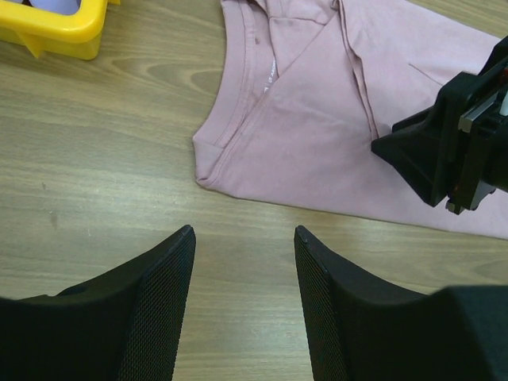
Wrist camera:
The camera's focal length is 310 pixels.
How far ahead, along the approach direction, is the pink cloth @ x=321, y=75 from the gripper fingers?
approx. 19.8 cm
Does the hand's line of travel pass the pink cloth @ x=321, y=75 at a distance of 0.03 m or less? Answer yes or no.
no
